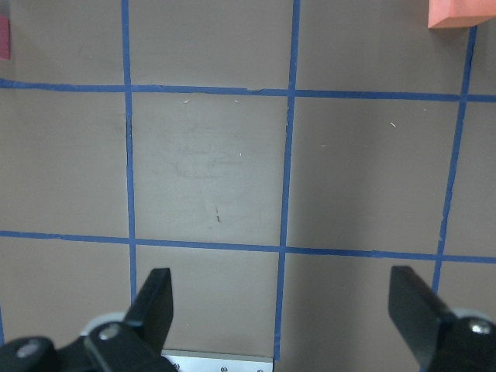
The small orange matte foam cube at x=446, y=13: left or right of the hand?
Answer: Easy: right.
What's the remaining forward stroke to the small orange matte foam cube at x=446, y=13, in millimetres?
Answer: 328 millimetres in the pointing direction.
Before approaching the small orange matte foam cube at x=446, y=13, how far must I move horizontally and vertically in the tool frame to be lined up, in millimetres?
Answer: It's 215 millimetres to the right and 184 millimetres up.
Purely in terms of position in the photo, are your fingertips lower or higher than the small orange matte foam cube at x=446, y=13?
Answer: In the photo, the fingertips appear lower than the small orange matte foam cube at x=446, y=13.
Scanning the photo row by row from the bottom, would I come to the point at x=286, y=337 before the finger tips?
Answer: Yes.
